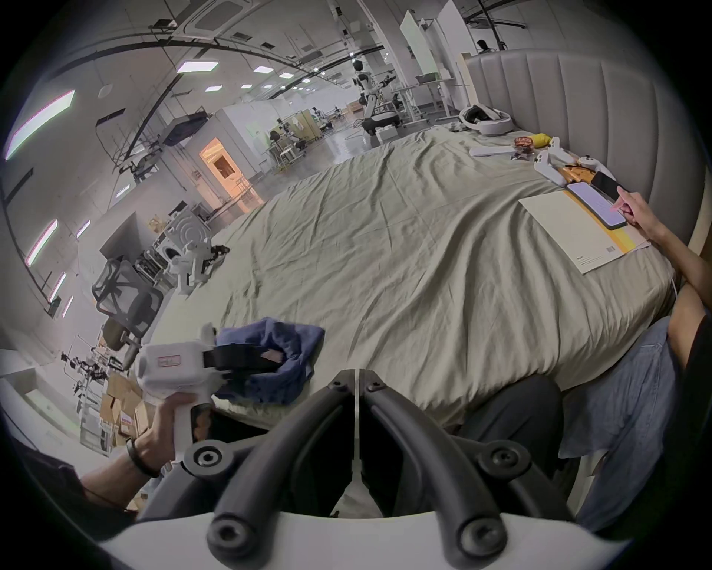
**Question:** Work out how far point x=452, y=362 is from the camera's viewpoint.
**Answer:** Around 8.9 inches.

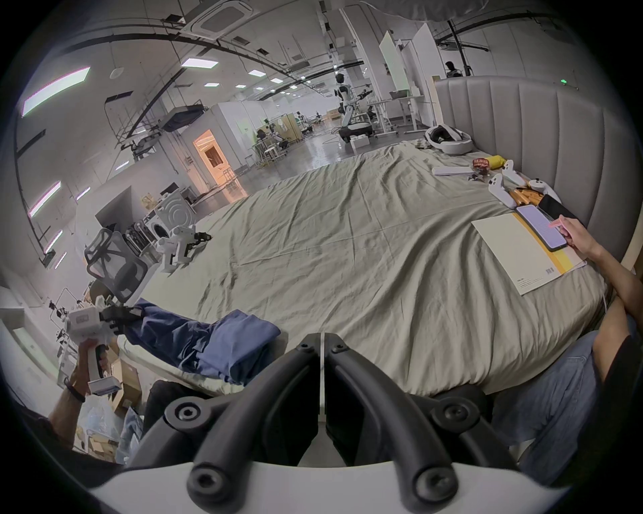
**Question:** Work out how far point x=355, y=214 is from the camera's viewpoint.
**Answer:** Around 21.0 inches.

